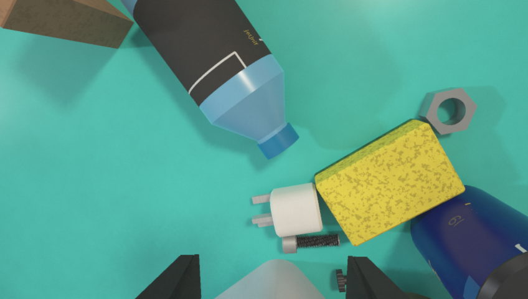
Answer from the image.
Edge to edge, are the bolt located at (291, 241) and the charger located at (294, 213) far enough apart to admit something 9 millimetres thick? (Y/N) N
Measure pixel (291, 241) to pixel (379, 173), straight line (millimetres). 95 millimetres
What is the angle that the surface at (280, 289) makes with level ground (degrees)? 90 deg
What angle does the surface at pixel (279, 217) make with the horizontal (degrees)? 1 deg
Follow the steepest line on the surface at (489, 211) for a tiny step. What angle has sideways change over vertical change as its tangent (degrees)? 0 deg
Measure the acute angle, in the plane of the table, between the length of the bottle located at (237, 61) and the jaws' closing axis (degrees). 54 deg
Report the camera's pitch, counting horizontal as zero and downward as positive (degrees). 77 deg
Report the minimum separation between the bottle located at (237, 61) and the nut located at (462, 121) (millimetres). 97 millimetres
